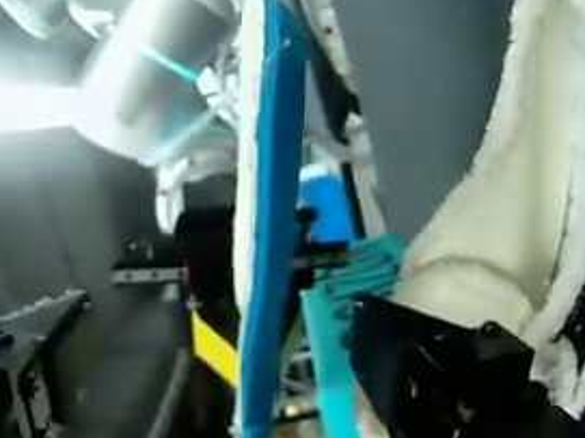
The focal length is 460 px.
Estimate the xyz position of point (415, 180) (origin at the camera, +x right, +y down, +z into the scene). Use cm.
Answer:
(14.1, -4.1, 51.0)

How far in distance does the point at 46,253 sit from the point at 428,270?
4.12 meters

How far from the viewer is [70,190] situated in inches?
165.66

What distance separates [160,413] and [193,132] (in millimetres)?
4234

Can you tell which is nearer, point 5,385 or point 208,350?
point 5,385

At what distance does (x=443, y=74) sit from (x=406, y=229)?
30.4 cm

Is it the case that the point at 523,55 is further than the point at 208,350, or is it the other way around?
the point at 208,350

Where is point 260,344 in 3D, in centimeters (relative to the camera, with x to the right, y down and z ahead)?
(-0.8, 3.4, 12.1)

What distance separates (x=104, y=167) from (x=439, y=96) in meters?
5.26

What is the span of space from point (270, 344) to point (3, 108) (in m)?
2.89

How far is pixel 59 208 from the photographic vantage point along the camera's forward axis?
3.98 metres

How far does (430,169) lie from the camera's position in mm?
441

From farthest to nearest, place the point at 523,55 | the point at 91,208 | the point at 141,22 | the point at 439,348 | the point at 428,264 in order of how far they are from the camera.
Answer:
the point at 91,208, the point at 141,22, the point at 428,264, the point at 523,55, the point at 439,348

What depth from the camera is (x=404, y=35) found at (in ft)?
1.29

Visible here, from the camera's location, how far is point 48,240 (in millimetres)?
3689

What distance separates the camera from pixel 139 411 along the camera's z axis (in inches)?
148.33

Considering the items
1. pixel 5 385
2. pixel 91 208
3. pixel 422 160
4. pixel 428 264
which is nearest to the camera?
pixel 5 385

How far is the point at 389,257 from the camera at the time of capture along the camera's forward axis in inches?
24.24

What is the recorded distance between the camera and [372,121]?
25.32 inches

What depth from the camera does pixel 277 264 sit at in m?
0.11

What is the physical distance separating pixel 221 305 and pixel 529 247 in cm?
14.3

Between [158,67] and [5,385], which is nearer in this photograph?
[5,385]

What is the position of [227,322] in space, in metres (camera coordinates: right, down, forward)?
(-0.026, 0.044, 0.189)
